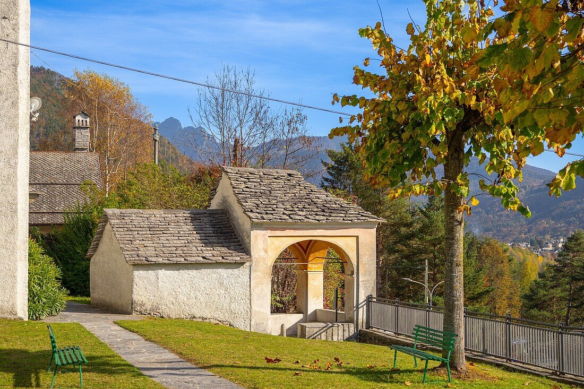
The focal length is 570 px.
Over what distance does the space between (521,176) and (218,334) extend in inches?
321

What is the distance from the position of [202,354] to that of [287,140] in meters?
24.4

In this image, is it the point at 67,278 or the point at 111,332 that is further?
the point at 67,278

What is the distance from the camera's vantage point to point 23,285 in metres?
13.8

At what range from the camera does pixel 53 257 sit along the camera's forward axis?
2592 cm

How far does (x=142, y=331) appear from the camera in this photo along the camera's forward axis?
43.1 feet

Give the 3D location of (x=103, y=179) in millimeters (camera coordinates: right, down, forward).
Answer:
(-15941, -1256, 47781)

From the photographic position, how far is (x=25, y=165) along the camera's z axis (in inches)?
556

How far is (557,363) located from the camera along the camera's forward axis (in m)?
11.4

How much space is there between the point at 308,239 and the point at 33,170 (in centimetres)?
2447

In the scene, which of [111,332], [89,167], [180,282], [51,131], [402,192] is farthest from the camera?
[51,131]

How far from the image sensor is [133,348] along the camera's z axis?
1128cm

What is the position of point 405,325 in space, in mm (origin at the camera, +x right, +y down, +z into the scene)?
(3281, 3780, 16375)

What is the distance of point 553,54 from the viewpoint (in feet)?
12.6

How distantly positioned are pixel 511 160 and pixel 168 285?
34.1 ft

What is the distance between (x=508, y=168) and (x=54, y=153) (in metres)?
35.4

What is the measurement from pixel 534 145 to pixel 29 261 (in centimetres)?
1431

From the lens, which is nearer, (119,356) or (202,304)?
(119,356)

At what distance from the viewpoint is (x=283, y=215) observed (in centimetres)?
1759

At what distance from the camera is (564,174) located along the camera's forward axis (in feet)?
13.8

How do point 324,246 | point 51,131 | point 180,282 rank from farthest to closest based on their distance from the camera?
point 51,131 → point 324,246 → point 180,282

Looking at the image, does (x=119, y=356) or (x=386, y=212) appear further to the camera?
(x=386, y=212)

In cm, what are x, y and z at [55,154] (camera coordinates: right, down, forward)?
(-1589, -267, 3800)
